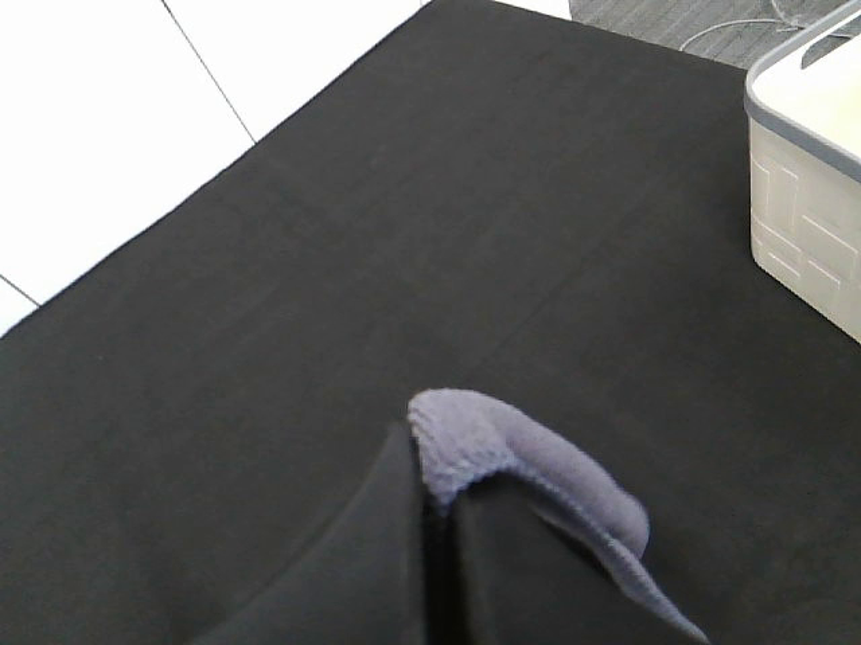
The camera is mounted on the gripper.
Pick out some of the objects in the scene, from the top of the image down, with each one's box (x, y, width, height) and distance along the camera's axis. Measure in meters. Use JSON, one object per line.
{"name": "white plastic basket", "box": [745, 0, 116, 343], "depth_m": 0.494}
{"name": "white cable", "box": [679, 0, 174, 51], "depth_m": 1.928}

